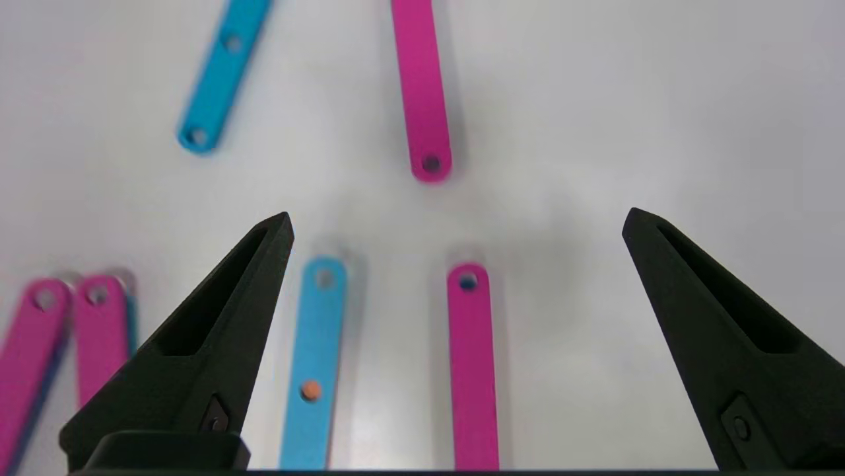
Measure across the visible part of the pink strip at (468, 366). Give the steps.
Physical size ~ 2.0 cm
Endpoints: (450, 367), (493, 366)
Size in pixels = sqrt((493 - 450)**2 + (367 - 366)**2) = 43 px
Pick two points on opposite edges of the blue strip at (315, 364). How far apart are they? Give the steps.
Physical size ~ 2.0 cm
Endpoints: (292, 361), (337, 367)
Size in pixels = sqrt((337 - 292)**2 + (367 - 361)**2) = 45 px
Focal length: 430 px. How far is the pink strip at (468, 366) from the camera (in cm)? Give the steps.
Depth = focal length * physical size / size in pixels = 430 * 2.0 / 43 = 20.0 cm
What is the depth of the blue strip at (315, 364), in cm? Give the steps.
Depth = focal length * physical size / size in pixels = 430 * 2.0 / 45 = 19.1 cm
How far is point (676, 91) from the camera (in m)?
0.230
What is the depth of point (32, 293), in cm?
18.8
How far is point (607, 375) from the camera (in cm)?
20.9
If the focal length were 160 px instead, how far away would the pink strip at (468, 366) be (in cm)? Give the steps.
Depth = focal length * physical size / size in pixels = 160 * 2.0 / 43 = 7.4 cm
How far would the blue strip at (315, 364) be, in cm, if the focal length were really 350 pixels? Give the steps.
Depth = focal length * physical size / size in pixels = 350 * 2.0 / 45 = 15.6 cm
